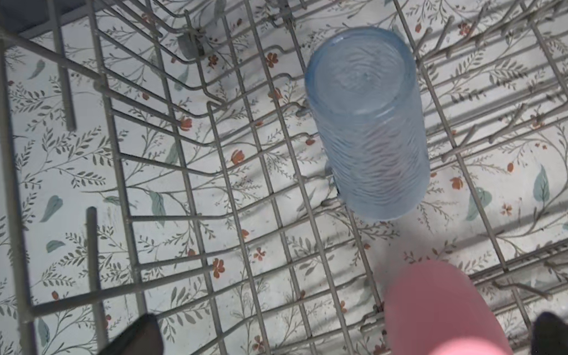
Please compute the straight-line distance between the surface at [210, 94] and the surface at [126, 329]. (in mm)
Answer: 347 millimetres
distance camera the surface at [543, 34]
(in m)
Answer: 0.327 metres
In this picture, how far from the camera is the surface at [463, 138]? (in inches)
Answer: 13.5 inches
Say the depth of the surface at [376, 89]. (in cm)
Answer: 19.9 centimetres
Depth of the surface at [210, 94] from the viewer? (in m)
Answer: 0.421 metres
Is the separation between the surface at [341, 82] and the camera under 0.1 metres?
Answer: No
